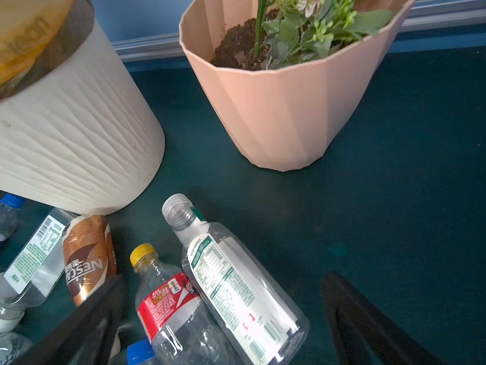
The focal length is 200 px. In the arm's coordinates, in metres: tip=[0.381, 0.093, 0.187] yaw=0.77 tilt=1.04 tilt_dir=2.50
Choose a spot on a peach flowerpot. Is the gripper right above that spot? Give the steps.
Peach flowerpot: pixel (283, 110)
Going straight down, the gripper lands at: (246, 293)
Error right in the image ≈ 0.052 m
Error up in the image ≈ 0.121 m
Image right, in the arm's axes = (cos(yaw), sin(yaw)) = (cos(0.77), sin(0.77)) = (0.718, 0.696)
Image up, in the arm's axes = (-sin(yaw), cos(yaw)) = (-0.696, 0.718)
Move = error right × image right + error up × image up = 0.052 × (0.718, 0.696) + 0.121 × (-0.696, 0.718) = (-0.047, 0.123) m
New position = tip + move = (0.381, 0.093) + (-0.047, 0.123) = (0.334, 0.216) m
Length of the move = √((-0.047)² + 0.123²) = 0.132 m
Lined up (within 0.02 m)? 0.132 ≥ 0.02, so no
